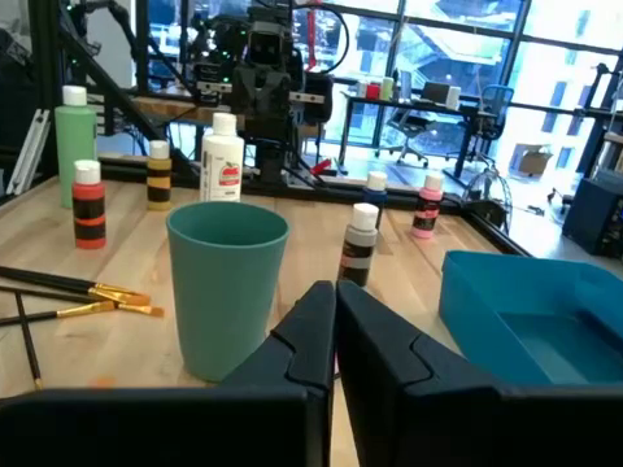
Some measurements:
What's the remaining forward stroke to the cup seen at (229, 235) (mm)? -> The cup seen at (229, 235) is 205 millimetres ahead.
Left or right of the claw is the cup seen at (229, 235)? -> Left, as far as I can tell.
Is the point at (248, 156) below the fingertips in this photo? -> No.
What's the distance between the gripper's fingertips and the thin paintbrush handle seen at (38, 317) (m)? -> That's about 0.345 metres.
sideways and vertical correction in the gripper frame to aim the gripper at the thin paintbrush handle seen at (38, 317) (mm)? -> You'd move 235 millimetres left and 138 millimetres down.
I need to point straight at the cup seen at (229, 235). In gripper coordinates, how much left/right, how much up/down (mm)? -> It's 66 millimetres left and 60 millimetres down.
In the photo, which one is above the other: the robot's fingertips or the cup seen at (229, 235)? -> The cup seen at (229, 235) appears above the robot's fingertips in the photo.
